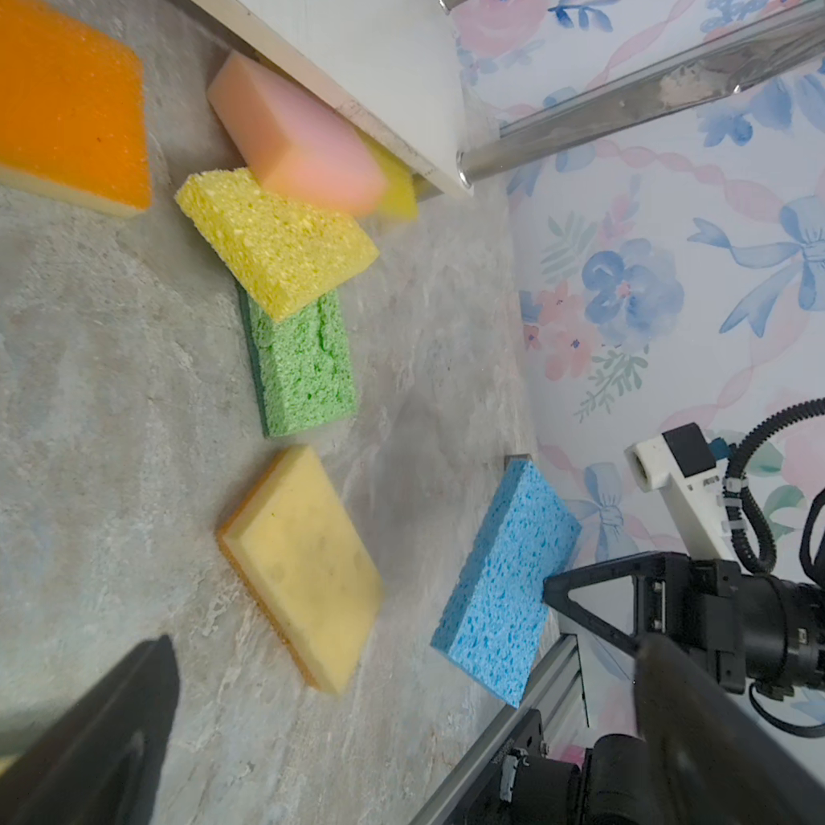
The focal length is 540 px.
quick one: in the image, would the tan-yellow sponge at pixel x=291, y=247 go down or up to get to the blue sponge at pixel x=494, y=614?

down

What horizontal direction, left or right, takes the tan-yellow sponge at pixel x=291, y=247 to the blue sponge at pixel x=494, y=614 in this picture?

right

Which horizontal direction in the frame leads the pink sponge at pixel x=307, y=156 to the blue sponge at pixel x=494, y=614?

right

